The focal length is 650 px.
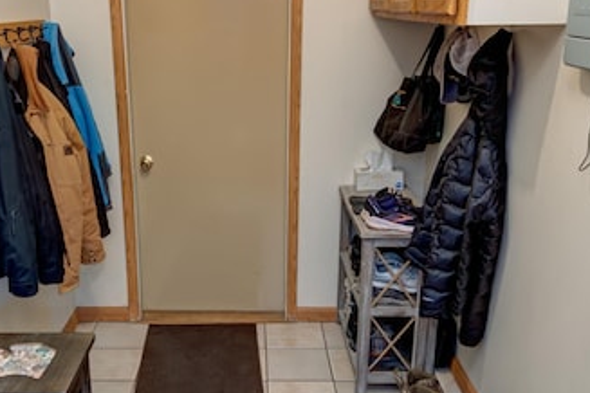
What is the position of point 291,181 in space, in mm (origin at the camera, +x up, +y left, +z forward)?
(78, 25, 3390)

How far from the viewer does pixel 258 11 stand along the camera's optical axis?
127 inches

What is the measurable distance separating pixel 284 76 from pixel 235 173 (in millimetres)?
558

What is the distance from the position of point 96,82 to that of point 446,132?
1.72 metres

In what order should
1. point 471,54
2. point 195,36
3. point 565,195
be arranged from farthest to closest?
1. point 195,36
2. point 471,54
3. point 565,195

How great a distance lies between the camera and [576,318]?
1927 mm

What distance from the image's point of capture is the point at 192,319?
139 inches

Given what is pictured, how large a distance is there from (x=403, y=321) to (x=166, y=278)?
1.33 metres

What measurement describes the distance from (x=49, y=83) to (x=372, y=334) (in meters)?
1.76

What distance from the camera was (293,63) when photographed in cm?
325

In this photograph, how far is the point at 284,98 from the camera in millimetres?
3331

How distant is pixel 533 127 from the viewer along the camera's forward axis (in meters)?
2.24

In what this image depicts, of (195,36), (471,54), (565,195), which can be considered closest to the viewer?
(565,195)

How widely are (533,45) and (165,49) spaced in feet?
5.76

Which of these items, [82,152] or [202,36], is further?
[202,36]

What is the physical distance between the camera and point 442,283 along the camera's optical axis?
254cm

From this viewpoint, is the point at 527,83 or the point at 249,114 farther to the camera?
the point at 249,114

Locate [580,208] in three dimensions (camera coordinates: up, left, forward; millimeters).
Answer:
(-35, -803, 1918)

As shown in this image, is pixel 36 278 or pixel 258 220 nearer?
pixel 36 278

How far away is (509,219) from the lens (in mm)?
2419

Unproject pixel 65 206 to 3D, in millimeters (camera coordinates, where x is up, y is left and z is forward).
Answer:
(-40, 922, 2529)

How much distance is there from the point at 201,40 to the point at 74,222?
46.4 inches

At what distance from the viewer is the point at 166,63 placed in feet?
10.6
